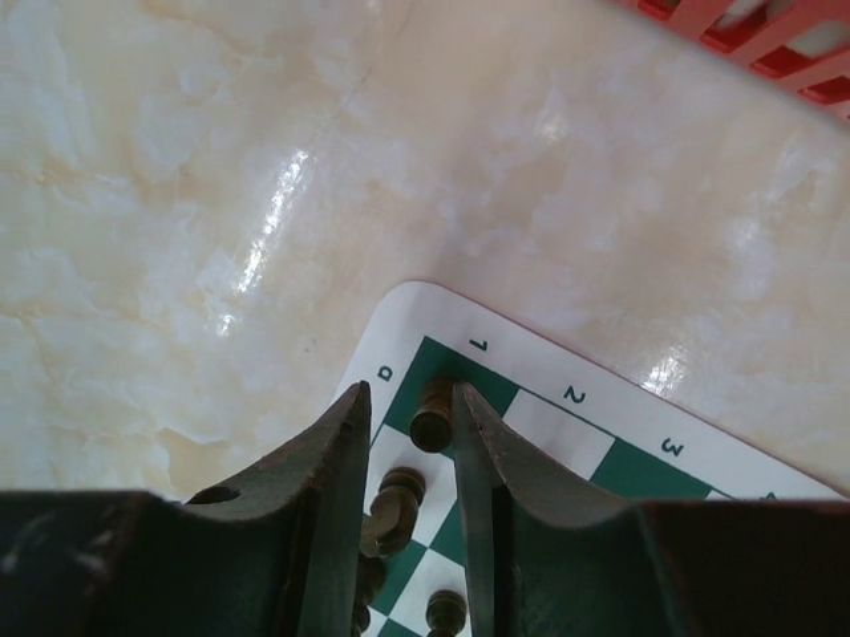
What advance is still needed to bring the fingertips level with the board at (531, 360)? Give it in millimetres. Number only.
24
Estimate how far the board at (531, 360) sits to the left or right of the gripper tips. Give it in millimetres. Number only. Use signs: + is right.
40
